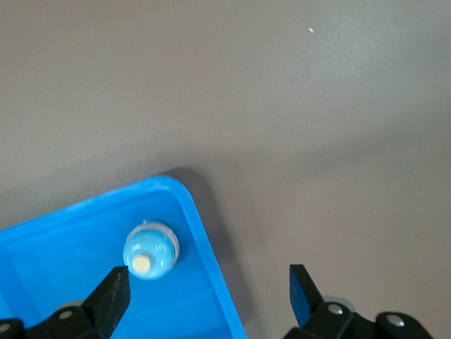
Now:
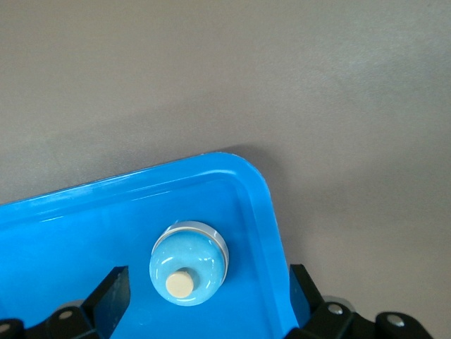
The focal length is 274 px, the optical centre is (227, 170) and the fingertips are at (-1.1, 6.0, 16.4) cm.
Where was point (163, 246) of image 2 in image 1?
[131, 239]
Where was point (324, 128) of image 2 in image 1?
[229, 151]
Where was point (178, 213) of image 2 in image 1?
[142, 216]
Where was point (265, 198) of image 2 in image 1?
[191, 204]
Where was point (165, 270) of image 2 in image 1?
[132, 254]
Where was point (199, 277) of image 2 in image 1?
[154, 258]
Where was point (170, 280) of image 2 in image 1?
[135, 261]
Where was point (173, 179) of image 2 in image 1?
[133, 195]
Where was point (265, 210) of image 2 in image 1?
[192, 212]
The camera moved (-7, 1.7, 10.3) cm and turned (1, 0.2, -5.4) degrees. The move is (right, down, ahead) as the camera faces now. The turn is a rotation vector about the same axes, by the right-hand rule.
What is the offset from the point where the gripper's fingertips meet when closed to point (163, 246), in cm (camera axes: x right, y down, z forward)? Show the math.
Same point in image 1: (131, 239)
Lens distortion: small
With the camera's turn undone = (131, 239) rotated by (-1, -0.2, 5.4) degrees = (123, 235)
Disparity in x = 123 - 163 = -40 px
Pixels from centre = 123 - 227 = -104 px
Depth = (focal length × move right - pixels from centre × move ahead) / disparity = (274 × (-7) - (-104) × 10.3) / (-40) = (-1918 - (-1071.2)) / (-40) = -846.8 / (-40) = 21.2 cm
Right of the camera = (x - centre x) × depth / focal length = (163 - 227) × 21.2 / 274 = -5.0 cm
Down from the camera = (y - centre y) × depth / focal length = (246 - 170) × 21.2 / 274 = 5.9 cm
From the fingertips = (right, down, depth) - fingertips = (-5.0, 5.9, 21.2) - (-1.1, 6.0, 16.4) = (-3.9, -0.1, 4.8) cm
Between the fingers? no
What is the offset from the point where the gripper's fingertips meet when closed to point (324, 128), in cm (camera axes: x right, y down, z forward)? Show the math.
Same point in image 1: (229, 151)
Lens distortion: small
With the camera's turn undone = (229, 151) rotated by (-1, -0.2, 5.4) degrees = (230, 156)
Disparity in x = 230 - 324 = -94 px
Pixels from centre = 230 - 227 = 3 px
Depth = (focal length × move right - pixels from centre × move ahead) / disparity = (274 × (-7) - 3 × 10.3) / (-94) = (-1918 - 30.9) / (-94) = -1948.9 / (-94) = 20.7 cm
Right of the camera = (x - centre x) × depth / focal length = (324 - 227) × 20.7 / 274 = 7.3 cm
Down from the camera = (y - centre y) × depth / focal length = (128 - 170) × 20.7 / 274 = -3.2 cm
From the fingertips = (right, down, depth) - fingertips = (7.3, -3.2, 20.7) - (-1.1, 6.0, 16.4) = (8.4, -9.2, 4.3) cm
Between the fingers? no
